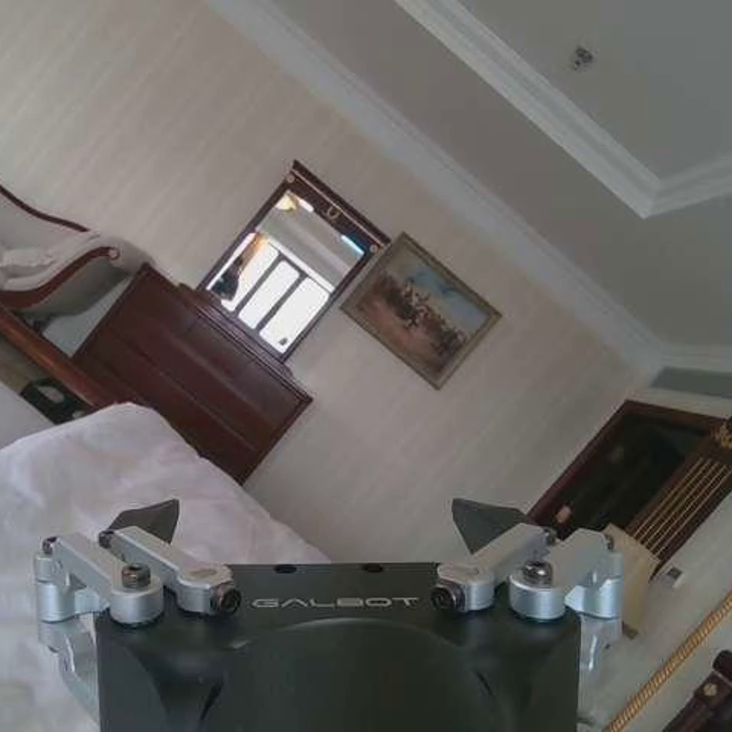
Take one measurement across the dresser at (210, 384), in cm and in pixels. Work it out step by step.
Physical size ≈ 114.6 cm
Edges: (113, 308), (279, 438)
Apparent size = sqrt((279 - 113)^2 + (438 - 308)^2) = 211 px
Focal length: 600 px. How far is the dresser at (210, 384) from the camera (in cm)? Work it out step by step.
Distance from the camera = focal length * physical size / apparent size = 600 * 114.6 / 211 = 325.9 cm
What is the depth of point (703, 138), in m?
2.253
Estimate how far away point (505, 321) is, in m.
3.735
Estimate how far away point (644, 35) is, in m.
2.048
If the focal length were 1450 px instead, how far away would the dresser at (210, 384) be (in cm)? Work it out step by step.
Distance from the camera = focal length * physical size / apparent size = 1450 * 114.6 / 211 = 787.5 cm
